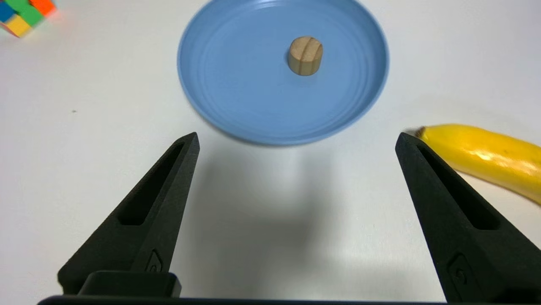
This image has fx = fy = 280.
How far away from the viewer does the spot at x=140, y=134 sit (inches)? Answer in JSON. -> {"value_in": 10.2}
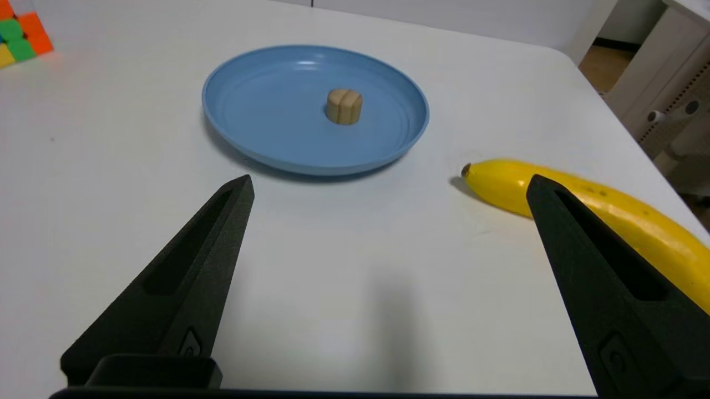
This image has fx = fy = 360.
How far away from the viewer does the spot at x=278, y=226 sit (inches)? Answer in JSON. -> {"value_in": 9.8}
